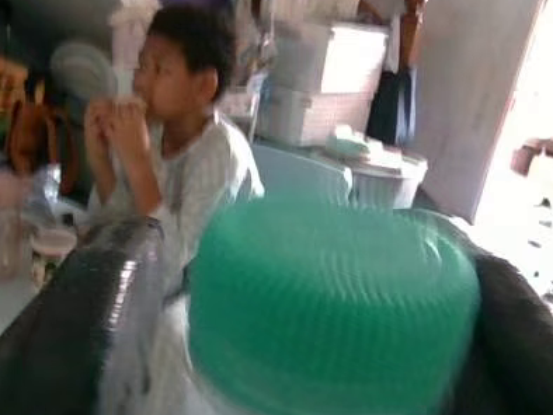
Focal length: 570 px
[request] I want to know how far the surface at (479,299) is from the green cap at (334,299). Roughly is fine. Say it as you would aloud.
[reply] Two centimetres
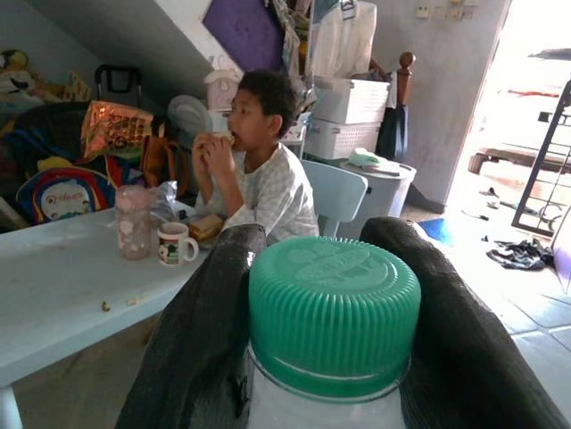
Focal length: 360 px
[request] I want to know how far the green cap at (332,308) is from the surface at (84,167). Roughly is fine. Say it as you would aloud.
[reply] One hundred forty-nine centimetres
